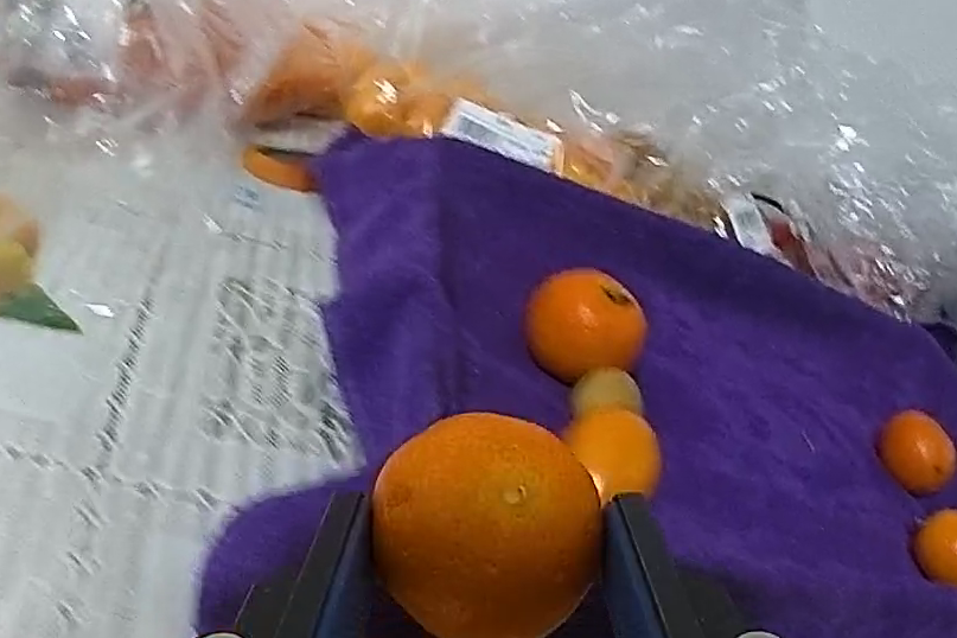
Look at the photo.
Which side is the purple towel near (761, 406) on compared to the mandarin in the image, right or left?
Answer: right
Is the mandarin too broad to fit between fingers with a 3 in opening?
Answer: no
